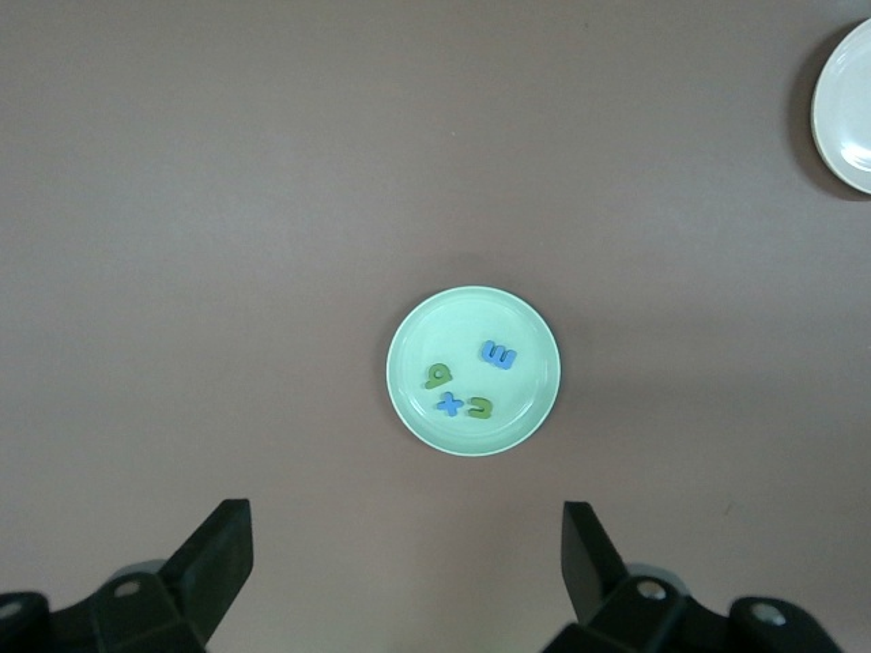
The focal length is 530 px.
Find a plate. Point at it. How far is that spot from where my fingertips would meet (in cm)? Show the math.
Where the fingertips would meet: at (406, 531), depth ~ 16.4 cm
Plate: at (472, 357), depth ~ 62.6 cm
Ahead = object depth - fingertip depth = 62.6 - 16.4 = 46.2 cm
Right of the fingertips ~ 4.9 cm
Down from the fingertips ~ -3.3 cm
Distance = sqrt(ahead**2 + right**2 + down**2) = sqrt(46.2**2 + 4.9**2 + (-3.3)**2) = 46.6 cm
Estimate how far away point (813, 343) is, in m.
0.63
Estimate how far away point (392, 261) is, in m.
0.62
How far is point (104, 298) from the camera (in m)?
0.62
